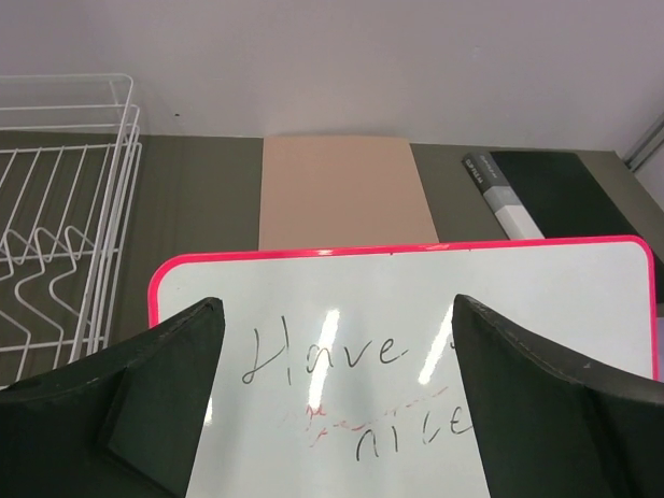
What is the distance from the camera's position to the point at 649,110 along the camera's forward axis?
752 millimetres

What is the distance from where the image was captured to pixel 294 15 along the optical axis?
21.01 inches

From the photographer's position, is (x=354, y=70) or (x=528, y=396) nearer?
(x=528, y=396)

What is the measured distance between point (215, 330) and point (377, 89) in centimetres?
57.4

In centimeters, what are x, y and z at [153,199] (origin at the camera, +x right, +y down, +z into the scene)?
(-24.0, -6.6, 56.3)

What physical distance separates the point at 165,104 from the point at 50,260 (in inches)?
10.56

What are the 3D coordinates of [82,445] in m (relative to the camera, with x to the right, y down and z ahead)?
(-0.041, 0.032, 0.068)

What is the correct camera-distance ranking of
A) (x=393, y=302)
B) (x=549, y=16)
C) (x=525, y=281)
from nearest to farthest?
(x=393, y=302) → (x=525, y=281) → (x=549, y=16)

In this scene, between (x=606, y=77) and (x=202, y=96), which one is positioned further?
(x=606, y=77)

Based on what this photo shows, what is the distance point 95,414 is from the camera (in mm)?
72

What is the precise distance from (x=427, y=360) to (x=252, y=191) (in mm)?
378

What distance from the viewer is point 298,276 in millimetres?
290

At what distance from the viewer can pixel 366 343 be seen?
30.0 cm

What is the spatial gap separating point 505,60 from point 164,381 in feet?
2.252

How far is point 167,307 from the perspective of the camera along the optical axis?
267mm

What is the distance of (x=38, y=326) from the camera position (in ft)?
1.409

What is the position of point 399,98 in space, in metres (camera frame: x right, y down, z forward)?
(0.105, -0.234, 0.654)

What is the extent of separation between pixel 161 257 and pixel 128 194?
0.388ft

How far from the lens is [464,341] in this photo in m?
0.134

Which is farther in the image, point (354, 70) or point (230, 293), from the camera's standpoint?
point (354, 70)

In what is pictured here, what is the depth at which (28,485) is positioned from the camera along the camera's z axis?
0.199 ft

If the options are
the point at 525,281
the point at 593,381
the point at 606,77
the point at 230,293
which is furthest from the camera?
the point at 606,77

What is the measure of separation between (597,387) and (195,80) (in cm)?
61.8
